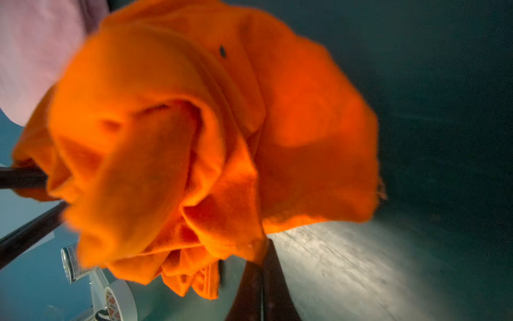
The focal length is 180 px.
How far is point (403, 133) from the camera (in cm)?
7.9
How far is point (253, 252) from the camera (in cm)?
7.6
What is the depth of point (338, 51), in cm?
8.8
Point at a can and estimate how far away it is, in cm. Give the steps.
Pixel: (75, 272)
Edges: (65, 246), (81, 277)
Span in the image = sqrt((81 - 65)^2 + (277 - 246)^2) = 35 px
Physical span ≈ 7.3 cm
Depth = focal length * physical span / span in the image = 180 * 7.3 / 35 = 37.5 cm
